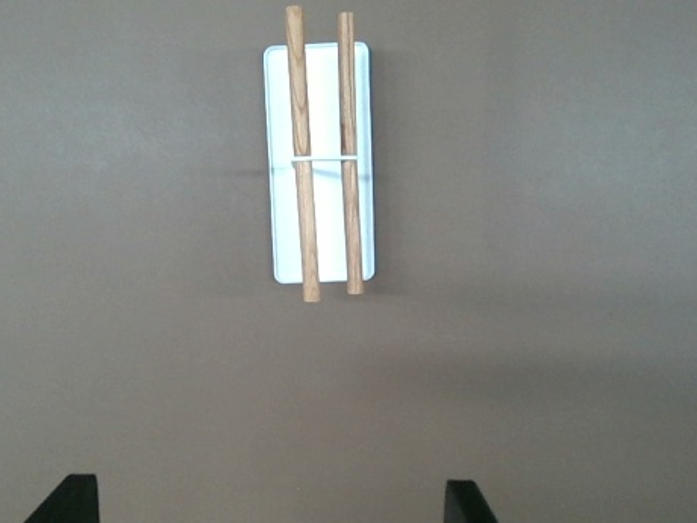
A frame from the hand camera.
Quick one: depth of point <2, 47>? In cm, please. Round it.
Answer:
Depth: 59 centimeters.
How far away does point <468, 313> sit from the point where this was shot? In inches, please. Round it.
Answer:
Approximately 25 inches.
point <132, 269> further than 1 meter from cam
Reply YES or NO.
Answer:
NO
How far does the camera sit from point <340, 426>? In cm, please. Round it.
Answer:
Approximately 65 centimeters.
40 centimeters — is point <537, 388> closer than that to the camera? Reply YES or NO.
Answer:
NO
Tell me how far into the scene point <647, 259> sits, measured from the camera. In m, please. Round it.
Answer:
The depth is 0.65 meters.
